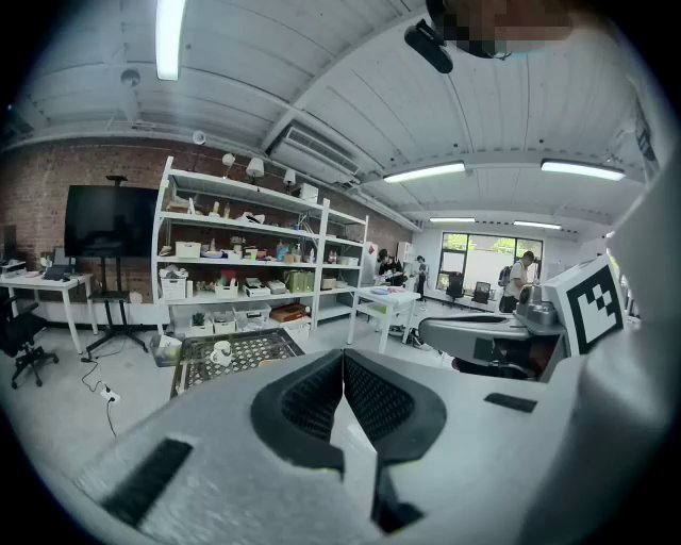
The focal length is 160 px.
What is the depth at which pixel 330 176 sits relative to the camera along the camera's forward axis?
2612 millimetres

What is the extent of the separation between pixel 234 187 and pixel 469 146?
302.8cm

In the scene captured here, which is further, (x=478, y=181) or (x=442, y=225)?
(x=442, y=225)

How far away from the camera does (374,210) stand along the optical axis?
413.5 cm

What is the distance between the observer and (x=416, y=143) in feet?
5.851

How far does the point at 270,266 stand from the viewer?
2.422m

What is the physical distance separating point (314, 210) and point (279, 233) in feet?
2.130

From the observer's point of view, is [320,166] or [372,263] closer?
[320,166]

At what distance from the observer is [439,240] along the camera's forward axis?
5326 mm

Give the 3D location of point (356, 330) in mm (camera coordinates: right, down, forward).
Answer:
(266, 975, 2526)

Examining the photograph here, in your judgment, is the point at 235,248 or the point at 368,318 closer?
the point at 235,248

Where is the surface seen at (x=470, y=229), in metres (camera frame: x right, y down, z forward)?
(4.464, -1.435, 4.533)

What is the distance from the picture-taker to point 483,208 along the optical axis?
2865 mm

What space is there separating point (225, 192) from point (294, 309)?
1.914 m

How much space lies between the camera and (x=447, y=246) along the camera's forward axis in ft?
16.943

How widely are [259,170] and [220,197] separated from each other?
0.724 m

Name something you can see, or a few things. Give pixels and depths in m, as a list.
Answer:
- table [251,348]: 0.752 m

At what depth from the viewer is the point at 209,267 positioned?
181.2 centimetres
